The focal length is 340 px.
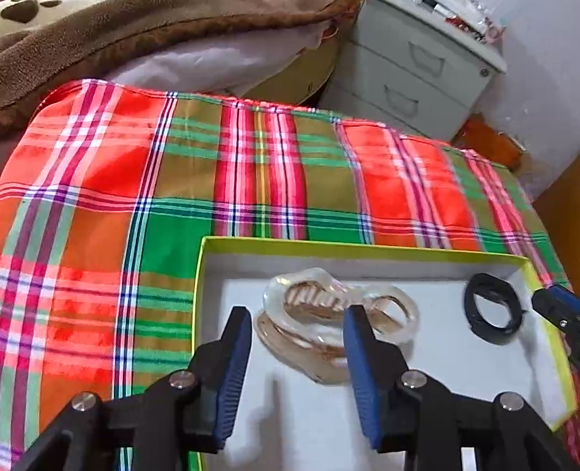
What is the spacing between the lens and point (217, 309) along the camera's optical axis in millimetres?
179

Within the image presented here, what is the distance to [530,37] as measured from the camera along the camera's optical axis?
82.5cm

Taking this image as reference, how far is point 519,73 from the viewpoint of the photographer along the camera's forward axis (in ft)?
3.069

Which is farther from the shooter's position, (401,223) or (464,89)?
(464,89)

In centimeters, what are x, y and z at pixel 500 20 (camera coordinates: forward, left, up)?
(76.3, -69.0, 70.2)

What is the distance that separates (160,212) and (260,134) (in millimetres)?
114

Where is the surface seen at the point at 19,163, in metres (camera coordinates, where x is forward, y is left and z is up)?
(0.186, 0.205, 0.053)

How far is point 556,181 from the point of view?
1.098 metres

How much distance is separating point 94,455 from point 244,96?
0.590 meters

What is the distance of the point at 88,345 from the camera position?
0.478 ft

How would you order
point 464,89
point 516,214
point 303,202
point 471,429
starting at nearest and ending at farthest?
point 471,429, point 303,202, point 516,214, point 464,89

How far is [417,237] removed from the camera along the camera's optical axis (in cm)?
26.0

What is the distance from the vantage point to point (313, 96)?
34.25 inches

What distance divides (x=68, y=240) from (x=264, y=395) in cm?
14.5

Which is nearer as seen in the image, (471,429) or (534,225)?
(471,429)

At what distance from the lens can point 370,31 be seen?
2.345 feet

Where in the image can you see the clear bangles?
[334, 323]

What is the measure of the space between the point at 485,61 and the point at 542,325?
2.324 ft
